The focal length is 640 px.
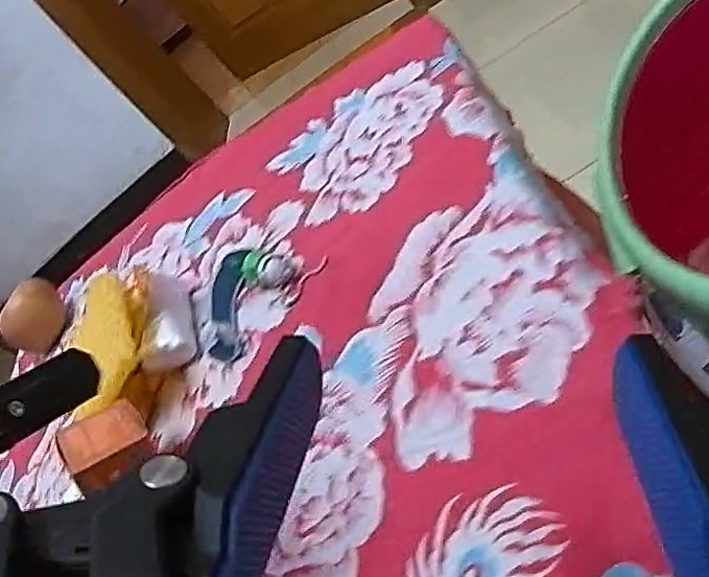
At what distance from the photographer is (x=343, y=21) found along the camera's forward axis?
2055mm

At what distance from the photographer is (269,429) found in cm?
9.6

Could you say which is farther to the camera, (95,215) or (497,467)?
(95,215)

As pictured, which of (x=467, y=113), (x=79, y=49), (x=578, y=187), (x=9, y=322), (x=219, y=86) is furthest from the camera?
(x=219, y=86)

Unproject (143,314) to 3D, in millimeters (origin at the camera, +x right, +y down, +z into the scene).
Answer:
(-135, 19, 396)

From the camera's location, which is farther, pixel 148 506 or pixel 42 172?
pixel 42 172

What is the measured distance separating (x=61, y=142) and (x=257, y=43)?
80.0cm

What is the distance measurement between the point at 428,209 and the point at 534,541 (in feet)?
0.610

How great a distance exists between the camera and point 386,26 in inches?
73.12

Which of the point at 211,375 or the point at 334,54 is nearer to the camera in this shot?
the point at 211,375

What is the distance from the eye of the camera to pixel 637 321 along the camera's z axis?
0.220 m

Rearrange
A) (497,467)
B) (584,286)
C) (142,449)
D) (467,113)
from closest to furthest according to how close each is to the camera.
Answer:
1. (497,467)
2. (584,286)
3. (142,449)
4. (467,113)

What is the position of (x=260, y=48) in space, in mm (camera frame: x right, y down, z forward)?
(-366, -862, 2227)

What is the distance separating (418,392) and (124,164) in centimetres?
202.7

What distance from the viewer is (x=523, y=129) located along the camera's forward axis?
120.2 centimetres

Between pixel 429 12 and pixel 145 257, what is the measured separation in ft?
4.939

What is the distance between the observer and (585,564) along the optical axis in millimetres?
182

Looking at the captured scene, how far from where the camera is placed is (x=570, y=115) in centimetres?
113.8

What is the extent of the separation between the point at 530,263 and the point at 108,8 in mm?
1974

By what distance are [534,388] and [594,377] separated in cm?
2.5

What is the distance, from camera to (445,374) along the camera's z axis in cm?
26.4

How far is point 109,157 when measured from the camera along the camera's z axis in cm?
204.3

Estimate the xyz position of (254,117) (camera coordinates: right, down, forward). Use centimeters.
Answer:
(-34.5, -55.8, 207.9)
